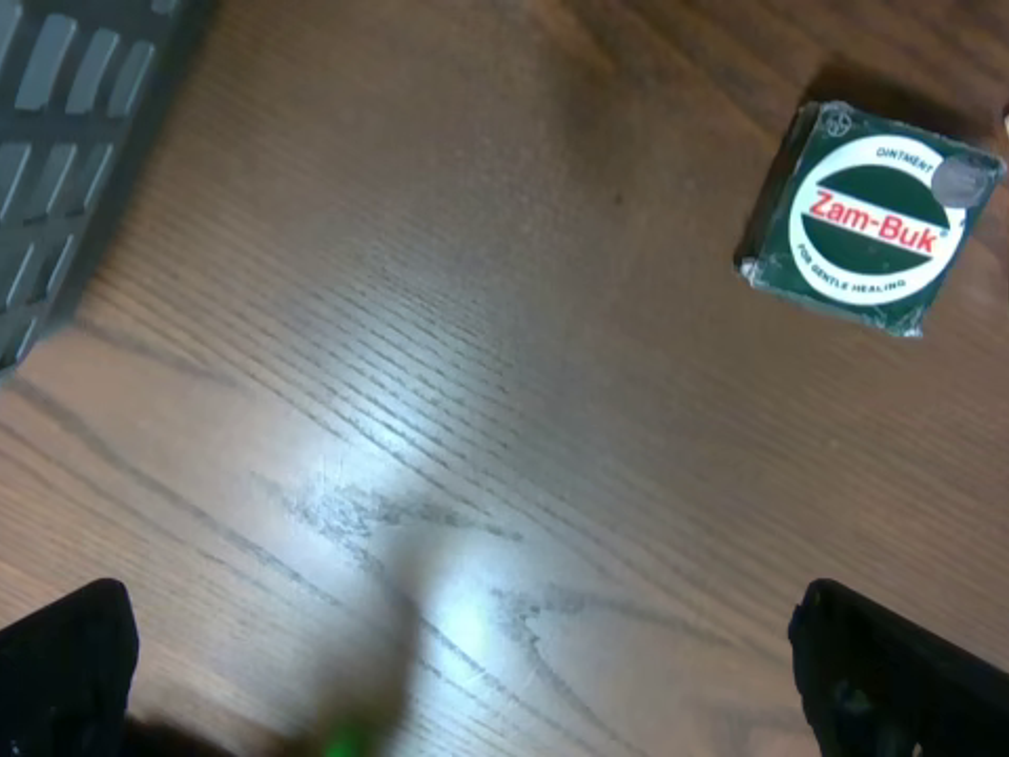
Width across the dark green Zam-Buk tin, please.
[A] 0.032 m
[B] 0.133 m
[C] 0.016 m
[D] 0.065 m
D

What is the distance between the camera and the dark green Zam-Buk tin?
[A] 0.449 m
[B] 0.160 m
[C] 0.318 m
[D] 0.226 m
D

